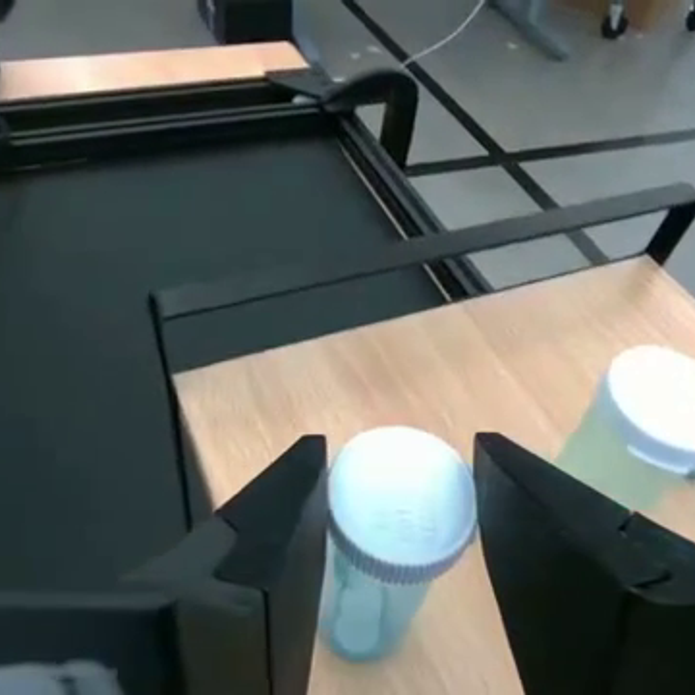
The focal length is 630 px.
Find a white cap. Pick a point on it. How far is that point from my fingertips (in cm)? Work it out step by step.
Where the fingertips would meet: pixel (397, 457), depth: about 10.9 cm
White cap: pixel (400, 473), depth: about 10.5 cm
Ahead = object depth - fingertip depth = 10.5 - 10.9 = -0.4 cm
Right of the fingertips: about 0.0 cm
Down from the fingertips: about 0.2 cm
Straight-line distance = sqrt(ahead^2 + right^2 + down^2) = sqrt((-0.4)^2 + 0.0^2 + 0.2^2) = 0.4 cm
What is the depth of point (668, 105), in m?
2.612
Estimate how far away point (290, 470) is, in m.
0.088
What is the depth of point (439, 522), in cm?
10.1
